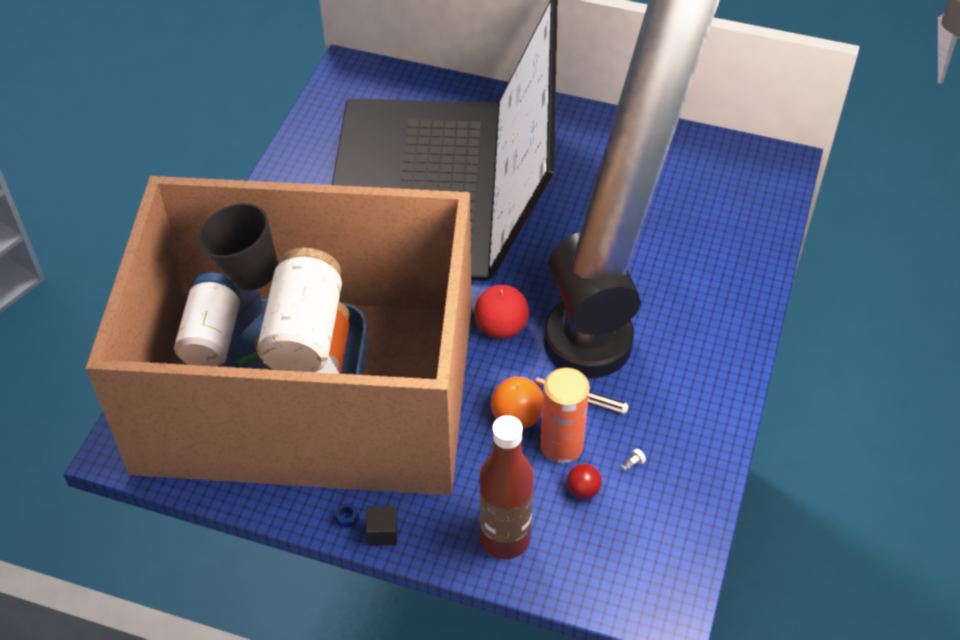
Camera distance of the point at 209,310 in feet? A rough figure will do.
5 ft.
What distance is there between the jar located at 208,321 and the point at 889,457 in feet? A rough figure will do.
5 ft.
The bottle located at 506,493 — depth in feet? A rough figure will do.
5 ft.
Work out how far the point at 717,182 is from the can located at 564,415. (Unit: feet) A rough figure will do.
2 ft.
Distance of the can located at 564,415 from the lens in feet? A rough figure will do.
5 ft.
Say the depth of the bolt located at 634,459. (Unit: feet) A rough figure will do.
5 ft.
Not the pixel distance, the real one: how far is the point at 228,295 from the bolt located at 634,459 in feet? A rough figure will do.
2 ft.
